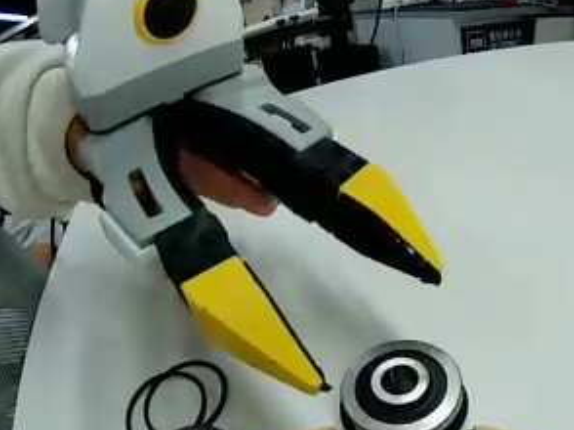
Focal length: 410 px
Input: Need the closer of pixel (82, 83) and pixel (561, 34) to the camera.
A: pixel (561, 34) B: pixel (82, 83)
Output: B: pixel (82, 83)
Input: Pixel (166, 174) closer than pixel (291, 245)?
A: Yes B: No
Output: A: Yes
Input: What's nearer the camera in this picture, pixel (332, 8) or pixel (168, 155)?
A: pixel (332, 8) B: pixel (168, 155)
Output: B: pixel (168, 155)
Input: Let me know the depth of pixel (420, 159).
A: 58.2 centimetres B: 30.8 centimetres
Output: B: 30.8 centimetres
